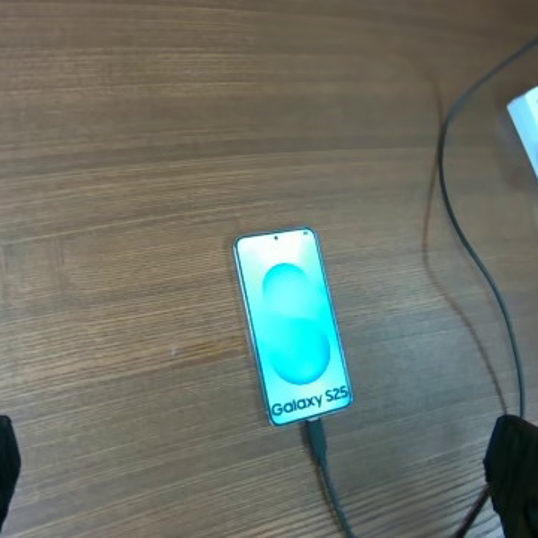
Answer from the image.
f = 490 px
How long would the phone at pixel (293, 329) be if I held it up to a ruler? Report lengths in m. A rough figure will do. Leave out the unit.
0.15
